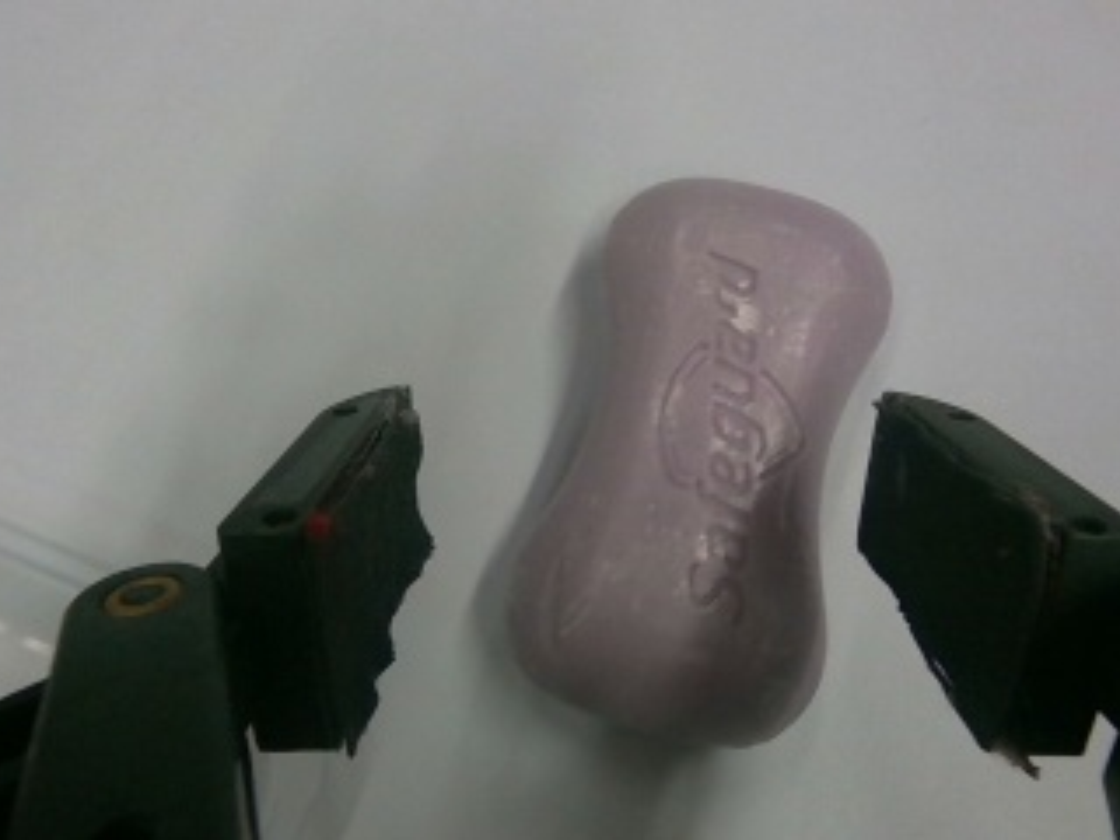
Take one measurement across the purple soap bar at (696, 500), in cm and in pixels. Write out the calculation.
Physical span: about 9.0 cm
Edge pixels: (639, 730), (773, 194)
Span in the image = sqrt((773 - 639)^2 + (730 - 194)^2) = 552 px
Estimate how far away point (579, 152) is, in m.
0.161
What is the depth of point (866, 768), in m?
0.134
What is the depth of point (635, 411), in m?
0.118
